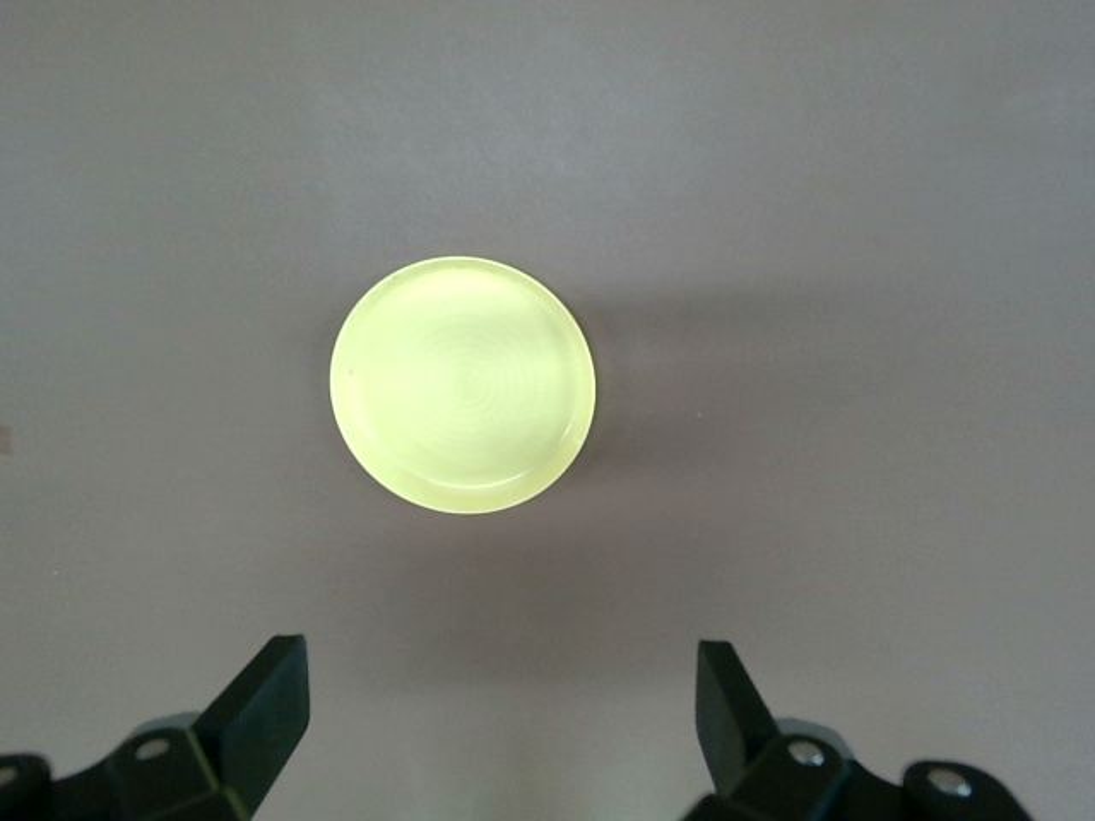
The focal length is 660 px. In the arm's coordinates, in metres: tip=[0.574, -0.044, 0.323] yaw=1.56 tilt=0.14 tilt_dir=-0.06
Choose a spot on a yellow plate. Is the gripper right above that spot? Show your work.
Yellow plate: at (466, 389)
Spot straight below the gripper: (534, 383)
Error right in the picture ≈ -0.049 m
Error up in the picture ≈ -0.004 m
Picture right, in the arm's axes = (cos(yaw), sin(yaw)) = (cos(1.56), sin(1.56)) = (0.011, 1.000)
Picture up, in the arm's axes = (-sin(yaw), cos(yaw)) = (-1.000, 0.011)
Move = error right × picture right + error up × picture up = -0.049 × (0.011, 1.000) + (-0.004) × (-1.000, 0.011) = (0.003, -0.049) m
Target = tip + move = (0.574, -0.044) + (0.003, -0.049) = (0.577, -0.093) m
Distance to move = √(0.003² + (-0.049)²) = 0.049 m
Lined up (within 0.02 m)? 0.049 ≥ 0.02, so no
